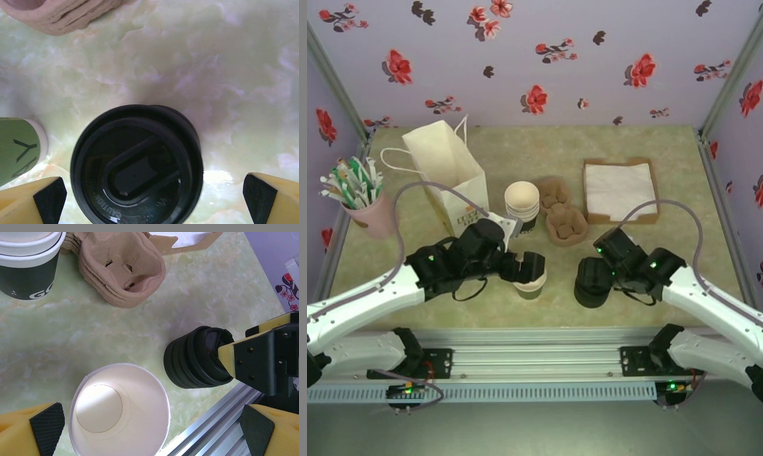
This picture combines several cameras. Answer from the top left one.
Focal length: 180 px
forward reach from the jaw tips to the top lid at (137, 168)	2 cm.
